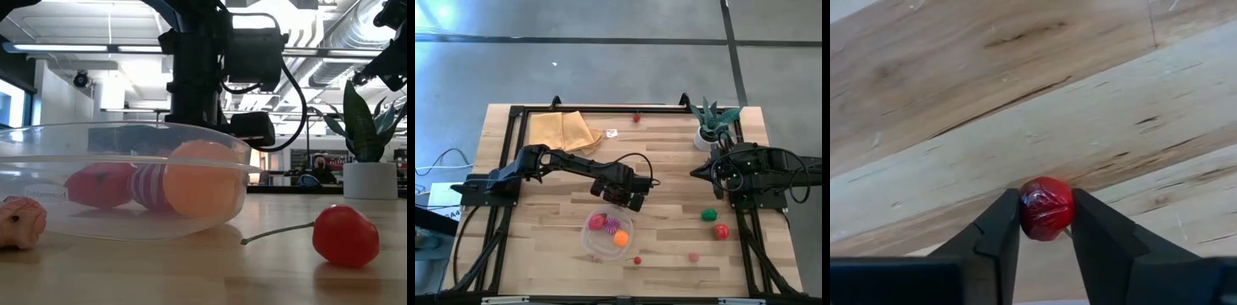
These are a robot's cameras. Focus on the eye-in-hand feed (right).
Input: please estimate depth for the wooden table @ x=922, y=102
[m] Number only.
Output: 0.089
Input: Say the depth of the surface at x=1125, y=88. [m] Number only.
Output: 0.091
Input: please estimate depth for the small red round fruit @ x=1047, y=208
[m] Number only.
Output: 0.091
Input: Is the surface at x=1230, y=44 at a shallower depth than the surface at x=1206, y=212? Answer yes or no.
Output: yes
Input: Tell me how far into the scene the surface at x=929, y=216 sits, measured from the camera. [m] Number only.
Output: 0.109
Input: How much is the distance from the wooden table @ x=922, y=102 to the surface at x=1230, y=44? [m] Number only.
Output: 0.100
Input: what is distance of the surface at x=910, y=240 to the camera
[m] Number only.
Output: 0.114
